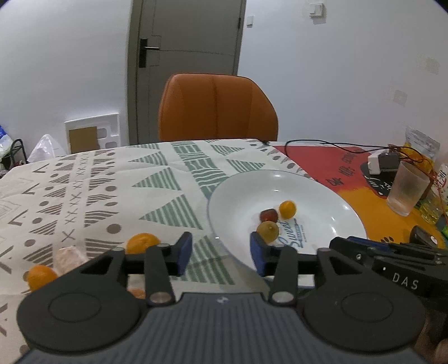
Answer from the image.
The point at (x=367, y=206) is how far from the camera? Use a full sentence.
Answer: The estimated depth of the point at (x=367, y=206) from the camera is 14 in.
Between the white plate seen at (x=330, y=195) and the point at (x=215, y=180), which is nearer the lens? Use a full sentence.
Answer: Of the two, the point at (x=215, y=180) and the white plate seen at (x=330, y=195), the one nearest the camera is the white plate seen at (x=330, y=195).
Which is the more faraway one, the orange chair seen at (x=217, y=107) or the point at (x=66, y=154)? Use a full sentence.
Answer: Seen from the camera, of the orange chair seen at (x=217, y=107) and the point at (x=66, y=154) the further one is the point at (x=66, y=154).
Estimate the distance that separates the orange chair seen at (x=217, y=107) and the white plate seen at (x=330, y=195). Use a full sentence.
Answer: The white plate seen at (x=330, y=195) lies at a distance from the orange chair seen at (x=217, y=107) of about 23 in.
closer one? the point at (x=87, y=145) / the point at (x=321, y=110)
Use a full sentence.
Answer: Between the point at (x=87, y=145) and the point at (x=321, y=110), the one closer to the camera is the point at (x=321, y=110).
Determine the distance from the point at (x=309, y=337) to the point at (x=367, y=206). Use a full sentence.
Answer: Measured in 3D, the distance from the point at (x=309, y=337) to the point at (x=367, y=206) is 16 in.
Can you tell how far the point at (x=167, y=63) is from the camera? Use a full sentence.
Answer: The point at (x=167, y=63) is at a depth of 53 in.
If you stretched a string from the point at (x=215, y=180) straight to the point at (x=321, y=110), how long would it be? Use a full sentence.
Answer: The straight-line distance between the point at (x=215, y=180) and the point at (x=321, y=110) is 33 in.
